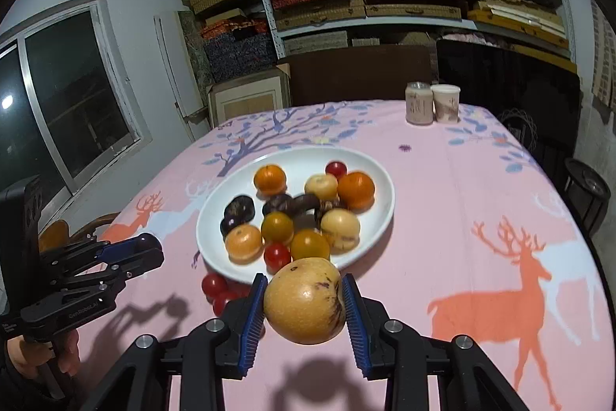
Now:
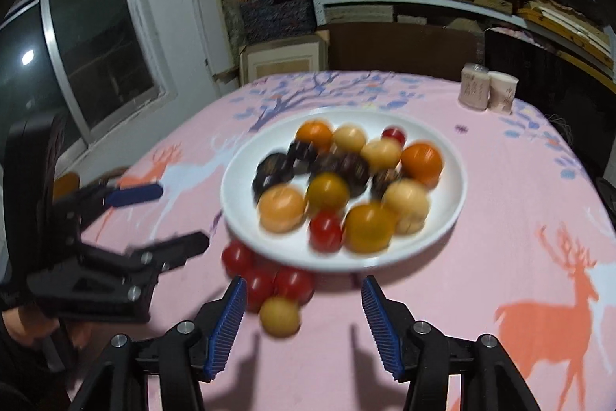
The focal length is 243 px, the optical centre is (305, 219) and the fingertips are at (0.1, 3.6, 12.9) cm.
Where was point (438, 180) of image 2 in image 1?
[373, 200]
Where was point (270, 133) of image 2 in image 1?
[235, 177]
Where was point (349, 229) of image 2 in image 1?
[293, 253]
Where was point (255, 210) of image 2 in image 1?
[224, 246]
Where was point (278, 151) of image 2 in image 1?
[242, 194]
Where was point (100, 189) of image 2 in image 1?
[91, 244]
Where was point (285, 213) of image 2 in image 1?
[246, 246]
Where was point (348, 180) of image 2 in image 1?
[292, 216]
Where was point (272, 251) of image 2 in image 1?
[240, 276]
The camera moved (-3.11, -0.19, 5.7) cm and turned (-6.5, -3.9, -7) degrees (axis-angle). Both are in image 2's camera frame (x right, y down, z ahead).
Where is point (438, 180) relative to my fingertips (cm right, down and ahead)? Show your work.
In image 1: (373, 200)
Lens distortion: too large to triangulate
Depth ≈ 22.8 cm
Right of the camera ≈ 14.1 cm
Down from the camera ≈ -4.1 cm
From the fingertips = (right, down, depth) - fingertips = (14.1, -4.1, 22.8) - (0.1, 3.6, 12.9) = (14.0, -7.7, 9.9) cm
If I closed now, would that point be between the fingertips? no
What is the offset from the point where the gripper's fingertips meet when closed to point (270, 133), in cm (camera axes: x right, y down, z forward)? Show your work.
In image 1: (235, 177)
Lens distortion: too large to triangulate
Depth ≈ 31.2 cm
Right of the camera ≈ -4.8 cm
Down from the camera ≈ -11.5 cm
From the fingertips = (right, down, depth) - fingertips = (-4.8, -11.5, 31.2) - (0.1, 3.6, 12.9) = (-4.9, -15.1, 18.3) cm
If I closed now, would that point be between the fingertips? no
